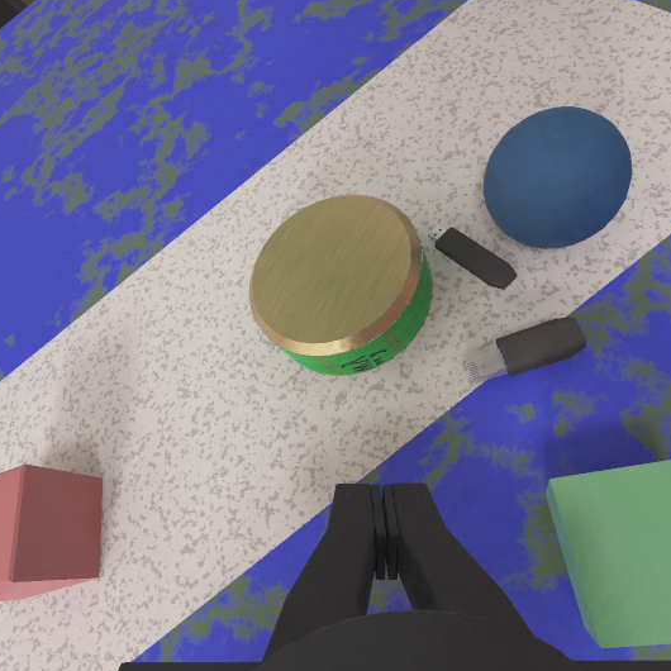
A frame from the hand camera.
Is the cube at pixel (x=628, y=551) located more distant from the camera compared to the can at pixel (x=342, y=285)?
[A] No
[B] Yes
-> A
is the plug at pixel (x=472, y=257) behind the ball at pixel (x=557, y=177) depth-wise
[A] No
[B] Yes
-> B
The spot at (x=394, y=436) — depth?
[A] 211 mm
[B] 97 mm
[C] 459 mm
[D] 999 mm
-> A
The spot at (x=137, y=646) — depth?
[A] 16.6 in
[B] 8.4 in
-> B
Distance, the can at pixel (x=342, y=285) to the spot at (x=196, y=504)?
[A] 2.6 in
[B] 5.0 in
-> B
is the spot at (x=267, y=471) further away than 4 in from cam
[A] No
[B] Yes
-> B
